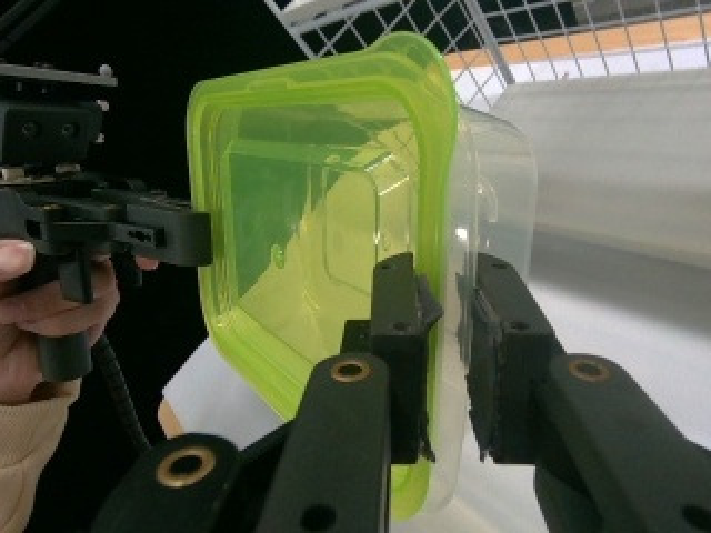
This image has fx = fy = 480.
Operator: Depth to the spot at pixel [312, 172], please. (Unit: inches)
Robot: ~7.2 in.
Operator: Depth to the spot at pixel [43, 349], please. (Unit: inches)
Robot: ~10.8 in.
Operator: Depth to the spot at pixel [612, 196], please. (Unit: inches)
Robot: ~12.1 in.
